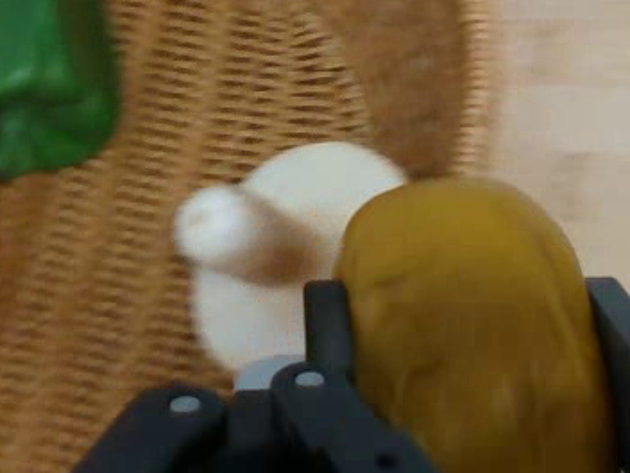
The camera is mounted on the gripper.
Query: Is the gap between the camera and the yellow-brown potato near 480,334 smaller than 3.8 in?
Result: no
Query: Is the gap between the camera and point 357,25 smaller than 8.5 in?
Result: no
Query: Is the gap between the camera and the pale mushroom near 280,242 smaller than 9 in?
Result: no
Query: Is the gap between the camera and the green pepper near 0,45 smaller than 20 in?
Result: yes
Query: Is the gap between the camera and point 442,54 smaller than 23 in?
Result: yes
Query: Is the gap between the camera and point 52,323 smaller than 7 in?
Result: no
